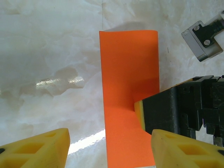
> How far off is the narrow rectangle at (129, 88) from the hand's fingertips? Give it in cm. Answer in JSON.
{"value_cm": 11.5}
